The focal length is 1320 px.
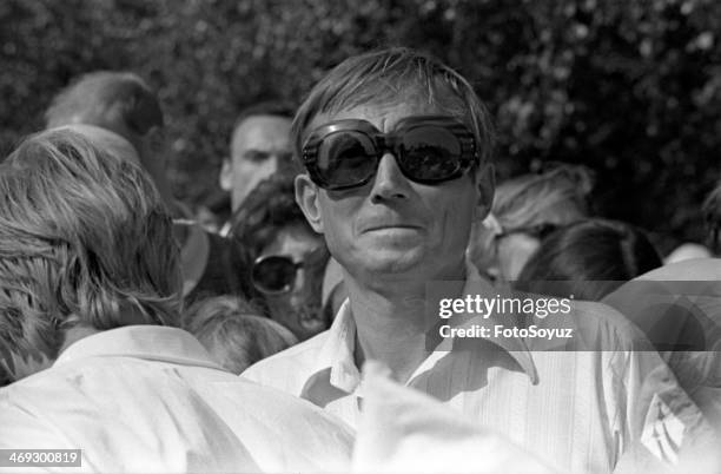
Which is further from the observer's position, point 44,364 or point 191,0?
point 191,0

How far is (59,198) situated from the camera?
2.08 meters

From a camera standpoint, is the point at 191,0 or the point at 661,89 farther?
the point at 191,0

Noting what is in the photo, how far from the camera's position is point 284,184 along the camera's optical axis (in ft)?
14.3

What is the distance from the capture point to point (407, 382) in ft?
7.97

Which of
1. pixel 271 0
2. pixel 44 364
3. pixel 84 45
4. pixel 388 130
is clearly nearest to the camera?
pixel 44 364

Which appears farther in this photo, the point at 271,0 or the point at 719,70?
the point at 271,0

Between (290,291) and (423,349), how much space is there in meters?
1.62

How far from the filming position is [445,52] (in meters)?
8.55

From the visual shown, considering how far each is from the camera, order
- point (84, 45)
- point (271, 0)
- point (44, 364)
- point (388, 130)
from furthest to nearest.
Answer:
point (84, 45)
point (271, 0)
point (388, 130)
point (44, 364)

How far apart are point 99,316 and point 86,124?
102 inches

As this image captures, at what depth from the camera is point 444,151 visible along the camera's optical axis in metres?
2.44

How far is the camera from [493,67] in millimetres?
8430

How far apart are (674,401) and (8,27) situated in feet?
40.4

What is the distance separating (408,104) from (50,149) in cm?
69

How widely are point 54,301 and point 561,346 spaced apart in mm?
900

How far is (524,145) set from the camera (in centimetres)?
837

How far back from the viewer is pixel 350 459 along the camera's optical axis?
5.80 feet

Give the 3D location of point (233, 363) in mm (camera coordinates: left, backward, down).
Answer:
(300, -3127, 300)

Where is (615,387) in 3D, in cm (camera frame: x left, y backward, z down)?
(-44, -229, 26)

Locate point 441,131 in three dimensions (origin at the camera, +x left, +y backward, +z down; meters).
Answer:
(-0.15, -2.44, -0.20)

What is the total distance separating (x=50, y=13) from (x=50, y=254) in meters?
12.3

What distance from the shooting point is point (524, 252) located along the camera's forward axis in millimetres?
4410
